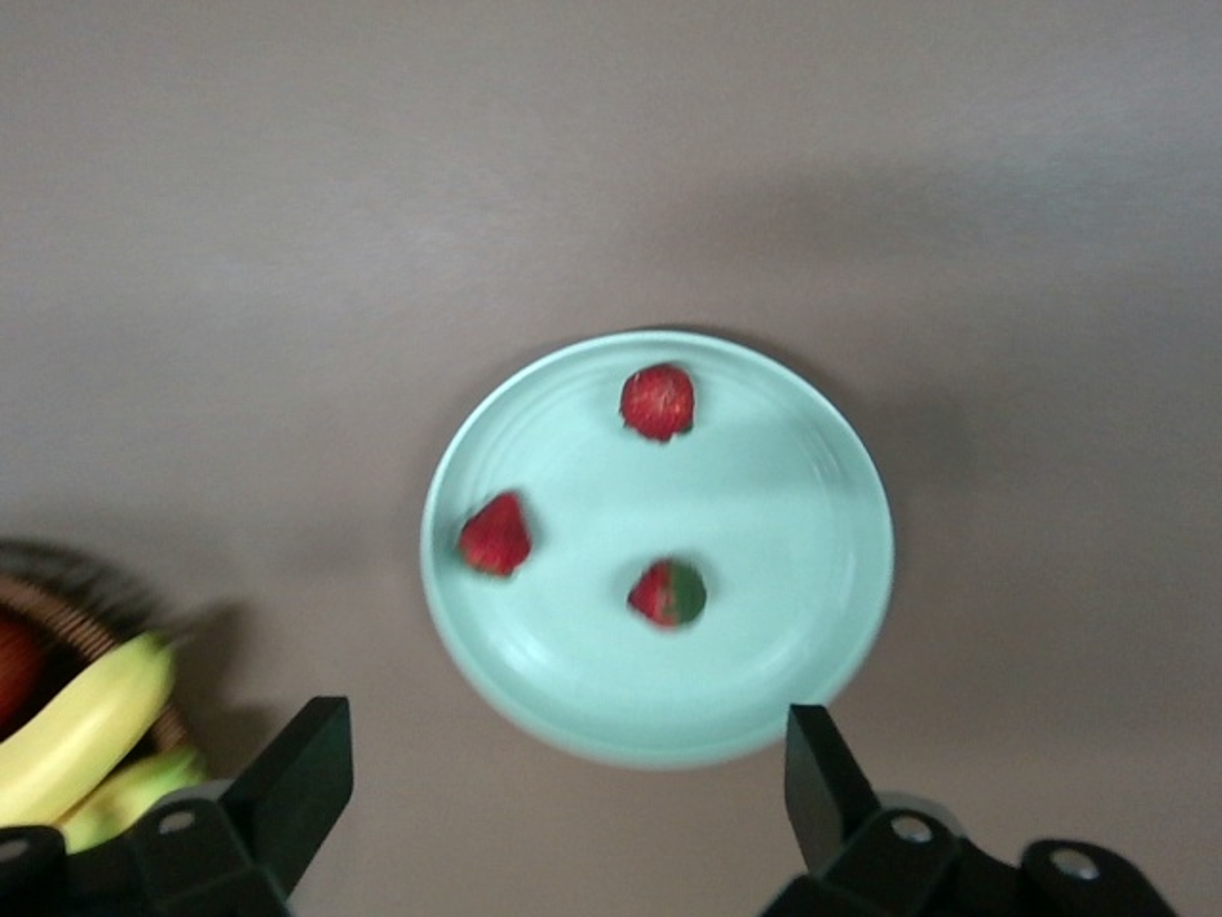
**For a product photo, which of the strawberry seen at (659, 396) or the plate seen at (770, 497) would fit in the smaller light tent? Format: JSON**
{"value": "the strawberry"}

**A case fits the strawberry seen at (659, 396) snugly. Would there be room to spare if the plate seen at (770, 497) were put in it instead? Format: JSON**
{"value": "no"}

